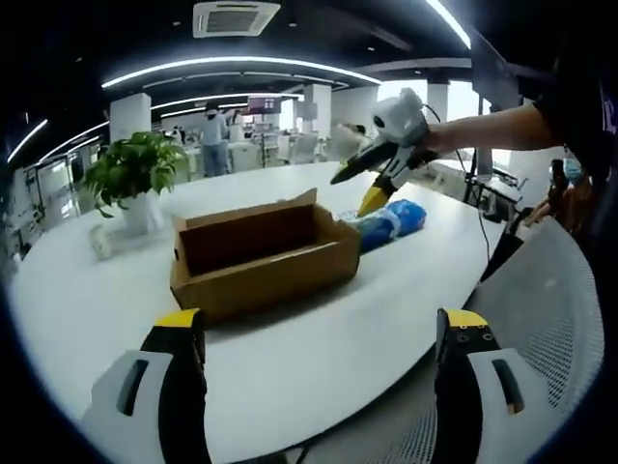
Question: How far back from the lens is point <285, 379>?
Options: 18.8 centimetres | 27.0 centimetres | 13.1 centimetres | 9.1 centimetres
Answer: 18.8 centimetres

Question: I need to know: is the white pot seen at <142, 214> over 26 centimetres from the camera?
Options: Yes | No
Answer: Yes

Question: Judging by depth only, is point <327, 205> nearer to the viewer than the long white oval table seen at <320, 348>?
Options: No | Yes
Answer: No

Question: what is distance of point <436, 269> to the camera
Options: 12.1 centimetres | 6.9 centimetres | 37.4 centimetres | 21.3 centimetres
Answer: 37.4 centimetres

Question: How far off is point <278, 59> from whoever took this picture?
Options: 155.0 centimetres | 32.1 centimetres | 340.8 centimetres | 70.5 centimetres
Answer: 340.8 centimetres

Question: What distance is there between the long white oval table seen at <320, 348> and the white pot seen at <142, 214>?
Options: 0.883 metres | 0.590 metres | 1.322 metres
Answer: 0.590 metres

